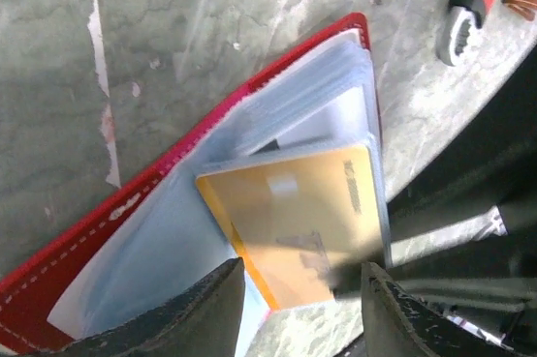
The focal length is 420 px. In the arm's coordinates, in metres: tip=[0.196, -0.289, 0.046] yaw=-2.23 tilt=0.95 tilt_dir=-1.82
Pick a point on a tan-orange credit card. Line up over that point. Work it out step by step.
Tan-orange credit card: at (293, 206)
Going straight down, the gripper lands at: (282, 258)
Error right in the picture: about 0.000 m
Error up in the picture: about 0.024 m
Picture right, in the arm's axes = (cos(yaw), sin(yaw)) = (cos(-2.23), sin(-2.23)) = (-0.612, -0.790)
Picture up, in the arm's axes = (-sin(yaw), cos(yaw)) = (0.790, -0.612)
Move = error right * picture right + error up * picture up = 0.000 * (-0.612, -0.790) + 0.024 * (0.790, -0.612) = (0.019, -0.015) m
Target = tip + move = (0.196, -0.289) + (0.019, -0.015) = (0.215, -0.304) m
Distance to move = sqrt(0.019^2 + (-0.015)^2) = 0.024 m
Lined up before the move (within 0.02 m)? 0.024 >= 0.02, so no
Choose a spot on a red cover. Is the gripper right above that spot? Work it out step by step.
Red cover: at (10, 311)
Going straight down, the gripper lands at: (282, 258)
Error right in the picture: about -0.076 m
Error up in the picture: about 0.015 m (measured in the arm's xy plane; from this camera angle, the point appears below the landing spot)
Picture right, in the arm's axes = (cos(yaw), sin(yaw)) = (cos(-2.23), sin(-2.23)) = (-0.612, -0.790)
Picture up, in the arm's axes = (-sin(yaw), cos(yaw)) = (0.790, -0.612)
Move = error right * picture right + error up * picture up = -0.076 * (-0.612, -0.790) + 0.015 * (0.790, -0.612) = (0.058, 0.051) m
Target = tip + move = (0.196, -0.289) + (0.058, 0.051) = (0.254, -0.238) m
Distance to move = sqrt(0.058^2 + 0.051^2) = 0.077 m
Lined up (within 0.02 m)? 0.077 >= 0.02, so no
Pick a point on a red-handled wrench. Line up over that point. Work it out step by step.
Red-handled wrench: at (466, 9)
Going straight down, the gripper lands at: (282, 258)
Error right in the picture: about 0.153 m
Error up in the picture: about 0.073 m
Picture right, in the arm's axes = (cos(yaw), sin(yaw)) = (cos(-2.23), sin(-2.23)) = (-0.612, -0.790)
Picture up, in the arm's axes = (-sin(yaw), cos(yaw)) = (0.790, -0.612)
Move = error right * picture right + error up * picture up = 0.153 * (-0.612, -0.790) + 0.073 * (0.790, -0.612) = (-0.036, -0.166) m
Target = tip + move = (0.196, -0.289) + (-0.036, -0.166) = (0.160, -0.455) m
Distance to move = sqrt((-0.036)^2 + (-0.166)^2) = 0.170 m
Lined up before the move (within 0.02 m)? 0.170 >= 0.02, so no
